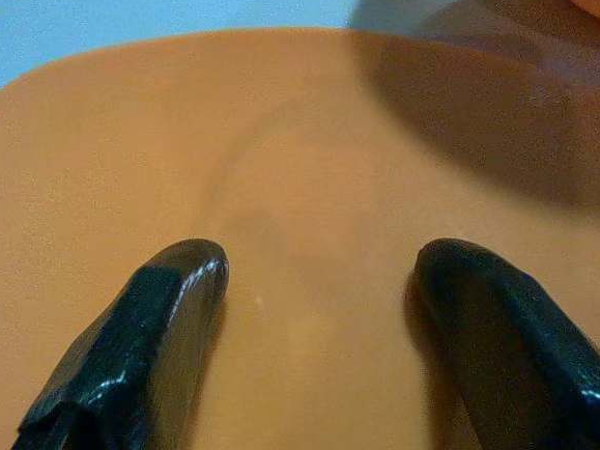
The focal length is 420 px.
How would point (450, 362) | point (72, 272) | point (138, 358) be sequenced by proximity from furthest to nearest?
point (72, 272) → point (450, 362) → point (138, 358)

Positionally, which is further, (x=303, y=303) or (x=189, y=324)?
(x=303, y=303)

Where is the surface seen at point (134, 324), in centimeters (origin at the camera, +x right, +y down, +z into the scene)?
(-2.6, 1.5, 6.5)

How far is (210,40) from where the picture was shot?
14.8 centimetres

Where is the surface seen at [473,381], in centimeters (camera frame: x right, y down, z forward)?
(3.2, 2.9, 7.9)

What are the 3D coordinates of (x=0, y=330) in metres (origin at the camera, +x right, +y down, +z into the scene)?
(-0.075, 0.026, 0.103)

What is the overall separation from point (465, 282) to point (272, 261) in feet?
0.158

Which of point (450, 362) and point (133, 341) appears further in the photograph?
point (450, 362)

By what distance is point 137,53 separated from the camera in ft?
0.482

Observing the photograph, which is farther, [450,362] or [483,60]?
[483,60]

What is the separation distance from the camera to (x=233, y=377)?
9.7 cm

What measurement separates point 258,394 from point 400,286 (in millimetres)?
42

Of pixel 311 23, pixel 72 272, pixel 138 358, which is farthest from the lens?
pixel 311 23

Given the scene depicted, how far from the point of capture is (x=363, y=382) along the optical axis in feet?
0.312

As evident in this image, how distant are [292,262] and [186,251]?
30 mm

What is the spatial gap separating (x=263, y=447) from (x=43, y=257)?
76mm

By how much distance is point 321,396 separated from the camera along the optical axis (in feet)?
0.308

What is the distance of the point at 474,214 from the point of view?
0.368ft

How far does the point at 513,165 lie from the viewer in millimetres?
118

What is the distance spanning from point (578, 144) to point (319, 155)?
0.238 feet

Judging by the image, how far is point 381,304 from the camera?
0.340 feet

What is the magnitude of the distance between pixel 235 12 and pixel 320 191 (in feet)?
0.296

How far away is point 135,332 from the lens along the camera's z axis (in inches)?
2.51
